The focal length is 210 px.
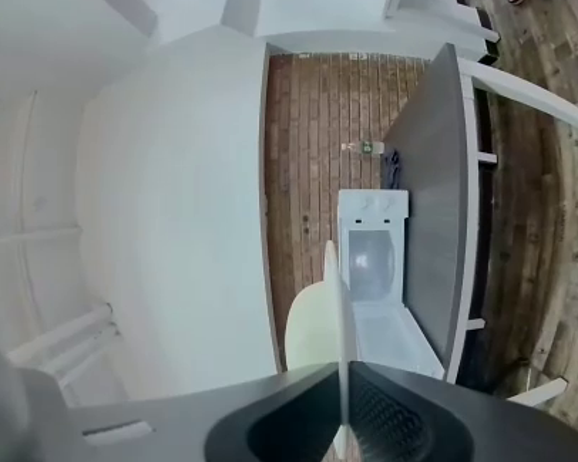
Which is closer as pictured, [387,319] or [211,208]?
[387,319]

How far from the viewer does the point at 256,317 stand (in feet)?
4.085

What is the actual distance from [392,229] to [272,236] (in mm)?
766

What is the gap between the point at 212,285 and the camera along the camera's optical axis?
128.8cm

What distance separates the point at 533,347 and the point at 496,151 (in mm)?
1200

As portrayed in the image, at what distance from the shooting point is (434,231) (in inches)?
19.35

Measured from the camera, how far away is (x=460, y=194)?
0.371 metres

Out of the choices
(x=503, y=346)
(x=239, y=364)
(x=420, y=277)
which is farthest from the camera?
(x=239, y=364)

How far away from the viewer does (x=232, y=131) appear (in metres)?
1.191

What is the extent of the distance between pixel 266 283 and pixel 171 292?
664mm

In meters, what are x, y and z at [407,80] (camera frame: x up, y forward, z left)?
(0.979, 1.084, -0.669)

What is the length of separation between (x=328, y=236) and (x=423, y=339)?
825 millimetres

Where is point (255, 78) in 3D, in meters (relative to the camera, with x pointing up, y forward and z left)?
(0.857, 1.146, 0.226)

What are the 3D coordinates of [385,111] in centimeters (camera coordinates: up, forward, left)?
(73.5, 113.0, -52.9)

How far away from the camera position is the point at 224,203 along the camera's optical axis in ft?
4.030

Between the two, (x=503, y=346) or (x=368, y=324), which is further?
(x=503, y=346)

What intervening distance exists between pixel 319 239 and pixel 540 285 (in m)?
1.249

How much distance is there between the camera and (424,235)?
21.88 inches

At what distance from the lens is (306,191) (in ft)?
4.137

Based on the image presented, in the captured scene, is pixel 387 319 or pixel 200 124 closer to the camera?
pixel 387 319

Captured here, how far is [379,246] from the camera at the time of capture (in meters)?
0.757

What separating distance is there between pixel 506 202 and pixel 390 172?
0.809 m

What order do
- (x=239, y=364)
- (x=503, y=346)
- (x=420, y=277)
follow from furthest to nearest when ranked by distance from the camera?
(x=239, y=364)
(x=503, y=346)
(x=420, y=277)
